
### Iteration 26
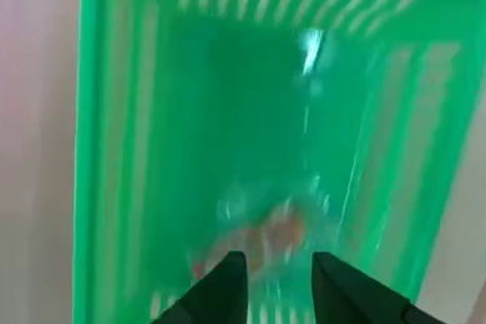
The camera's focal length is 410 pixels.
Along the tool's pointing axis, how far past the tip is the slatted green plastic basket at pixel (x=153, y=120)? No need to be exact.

About 3 in.


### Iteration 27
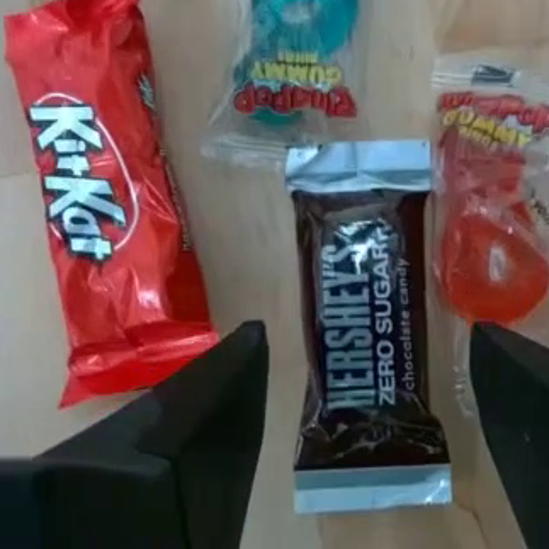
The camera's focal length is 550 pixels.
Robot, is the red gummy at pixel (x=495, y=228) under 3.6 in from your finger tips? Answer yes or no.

Yes.

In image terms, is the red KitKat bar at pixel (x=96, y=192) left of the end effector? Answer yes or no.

Yes.


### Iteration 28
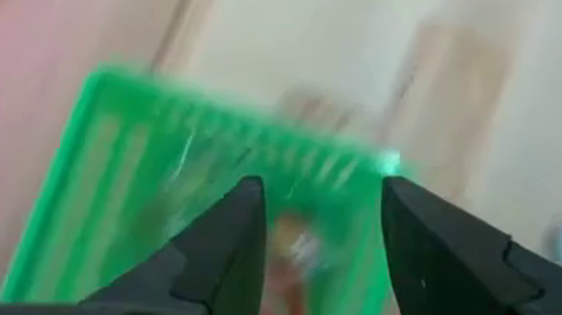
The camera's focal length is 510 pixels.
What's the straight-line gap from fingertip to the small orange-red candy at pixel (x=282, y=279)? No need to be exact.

approx 4 in

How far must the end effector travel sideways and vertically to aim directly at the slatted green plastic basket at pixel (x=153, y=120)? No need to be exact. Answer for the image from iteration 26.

2 in to the left and 1 in up should do it.


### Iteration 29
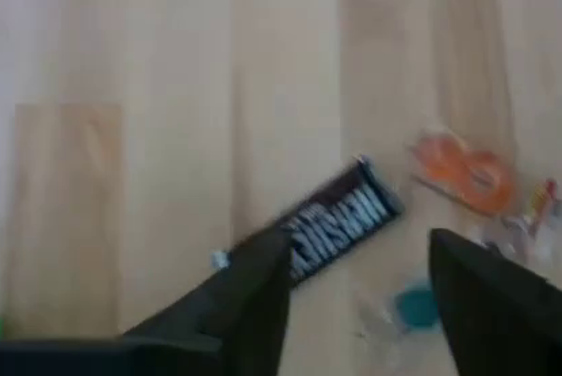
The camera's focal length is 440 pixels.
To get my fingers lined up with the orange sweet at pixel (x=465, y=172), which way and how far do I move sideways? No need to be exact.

Best guess: 2 in to the right.

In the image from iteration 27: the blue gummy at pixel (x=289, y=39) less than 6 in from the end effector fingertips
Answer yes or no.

Yes.

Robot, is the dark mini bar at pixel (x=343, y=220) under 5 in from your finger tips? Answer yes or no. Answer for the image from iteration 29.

Yes.

